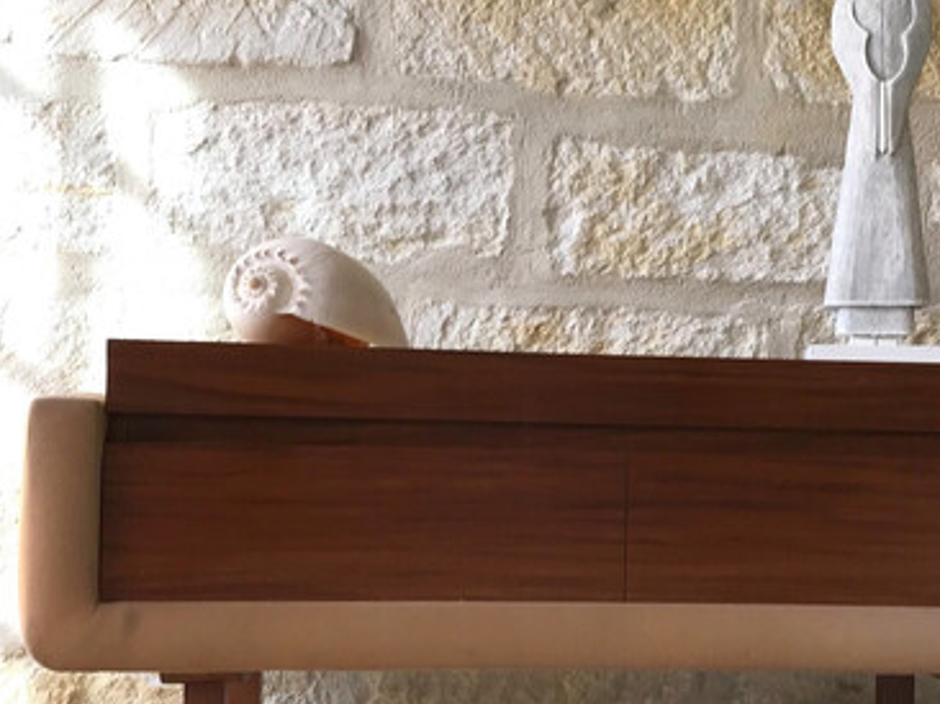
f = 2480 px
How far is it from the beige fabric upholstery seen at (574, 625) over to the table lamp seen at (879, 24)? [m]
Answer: around 0.69 metres
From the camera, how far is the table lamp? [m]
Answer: around 2.47 metres
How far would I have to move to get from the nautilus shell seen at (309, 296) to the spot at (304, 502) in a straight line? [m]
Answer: around 0.19 metres
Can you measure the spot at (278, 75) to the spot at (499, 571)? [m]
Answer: around 0.72 metres
